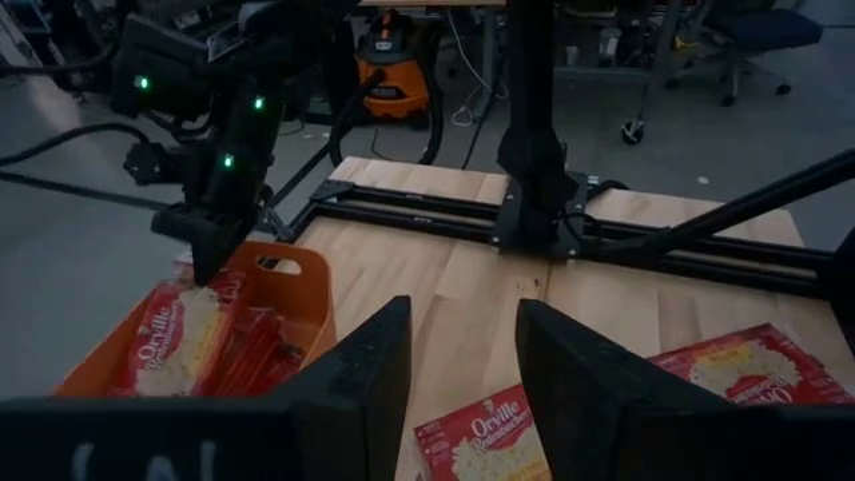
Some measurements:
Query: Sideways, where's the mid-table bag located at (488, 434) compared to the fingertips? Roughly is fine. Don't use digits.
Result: right by five centimetres
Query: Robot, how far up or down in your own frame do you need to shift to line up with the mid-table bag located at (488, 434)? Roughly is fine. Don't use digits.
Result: down by twenty-seven centimetres
